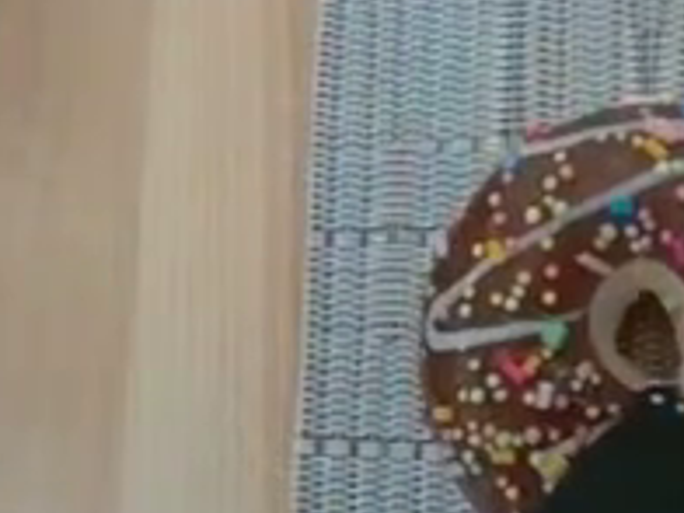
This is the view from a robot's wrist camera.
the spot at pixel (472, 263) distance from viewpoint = 108mm
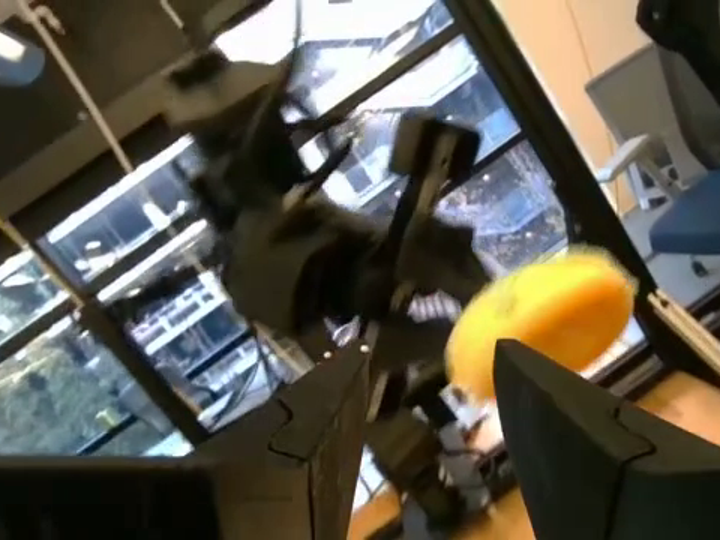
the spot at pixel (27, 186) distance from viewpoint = 3060mm
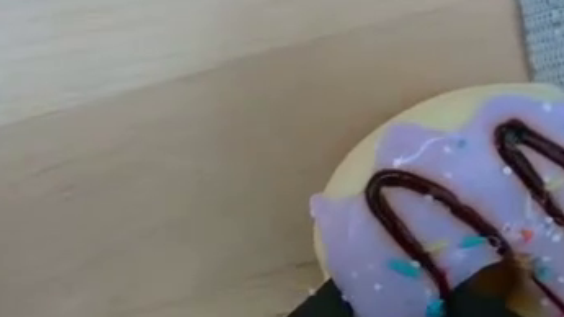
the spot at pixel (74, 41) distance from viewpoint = 109mm
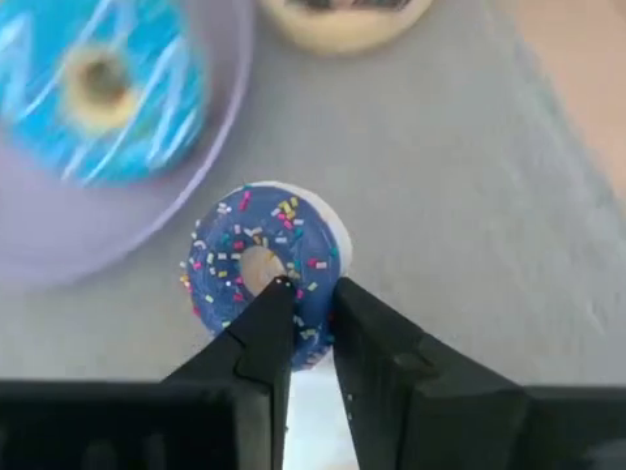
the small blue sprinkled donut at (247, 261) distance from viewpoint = 107mm
